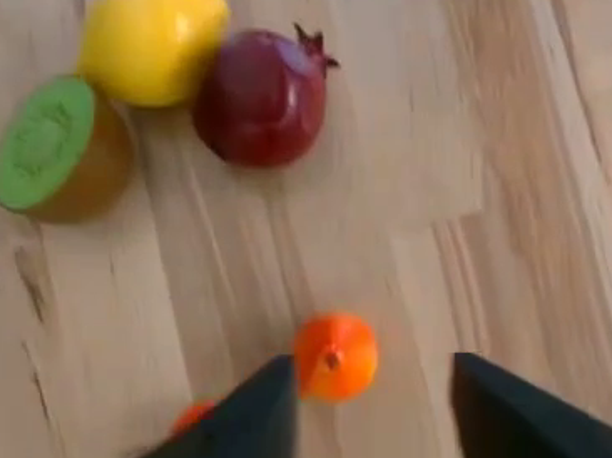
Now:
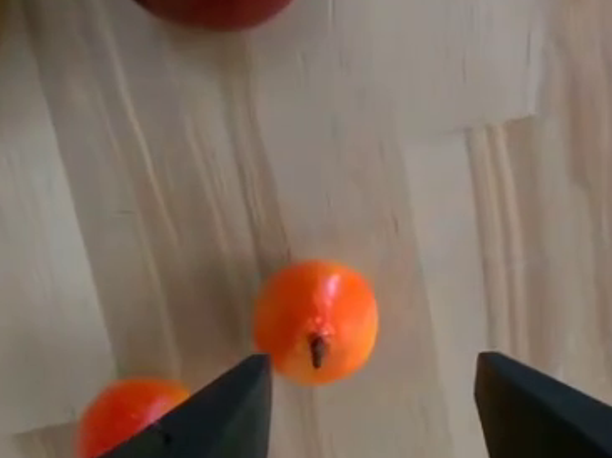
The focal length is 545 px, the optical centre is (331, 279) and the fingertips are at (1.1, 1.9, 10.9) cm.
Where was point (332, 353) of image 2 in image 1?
[345, 374]
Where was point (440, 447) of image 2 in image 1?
[432, 454]
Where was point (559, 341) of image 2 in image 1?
[517, 366]
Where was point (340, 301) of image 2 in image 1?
[349, 337]
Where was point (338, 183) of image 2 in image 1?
[347, 261]
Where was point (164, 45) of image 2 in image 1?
[230, 179]
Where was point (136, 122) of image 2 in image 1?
[210, 228]
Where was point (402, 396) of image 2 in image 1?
[400, 414]
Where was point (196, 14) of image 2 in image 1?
[250, 158]
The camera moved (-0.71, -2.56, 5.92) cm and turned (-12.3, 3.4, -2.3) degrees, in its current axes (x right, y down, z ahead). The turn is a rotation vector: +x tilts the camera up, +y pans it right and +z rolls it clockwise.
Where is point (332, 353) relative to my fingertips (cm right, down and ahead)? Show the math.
Match in image 1: (345, 374)
Lens distortion: small
Corrected for the turn = (345, 374) rotated by (12.3, -3.4, 2.3) degrees = (311, 256)
Parallax in y = 256 - 353 = -97 px
Pixels from centre = 256 - 279 = -23 px
Depth = (focal length * move down - pixels from centre * move ahead) / parallax = (545 * (-2.56) - (-23) * 5.92) / (-97) = (-1395.2 - (-136.16)) / (-97) = -1259.04 / (-97) = 13.0 cm
Right of the camera = (x - centre x) * depth / focal length = (332 - 331) * 13.0 / 545 = 0.0 cm
Down from the camera = (y - centre y) * depth / focal length = (353 - 279) * 13.0 / 545 = 1.8 cm
Offset = (right, down, depth) - fingertips = (0.0, 1.8, 13.0) - (1.1, 1.9, 10.9) = (-1.1, -0.1, 2.1) cm
Is that point where the fingertips would close? no
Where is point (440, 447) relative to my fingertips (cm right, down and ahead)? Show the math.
Match in image 1: (432, 454)
Lens distortion: small
Corrected for the turn = (432, 454) rotated by (12.3, -3.4, 2.3) degrees = (391, 334)
Parallax in y = 334 - 447 = -113 px
Pixels from centre = 334 - 279 = 55 px
Depth = (focal length * move down - pixels from centre * move ahead) / parallax = (545 * (-2.56) - 55 * 5.92) / (-113) = (-1395.2 - 325.6) / (-113) = -1720.8 / (-113) = 15.2 cm
Right of the camera = (x - centre x) * depth / focal length = (440 - 331) * 15.2 / 545 = 3.0 cm
Down from the camera = (y - centre y) * depth / focal length = (447 - 279) * 15.2 / 545 = 4.7 cm
Offset = (right, down, depth) - fingertips = (3.0, 4.7, 15.2) - (1.1, 1.9, 10.9) = (1.9, 2.8, 4.3) cm
Is that point where the fingertips would close? no
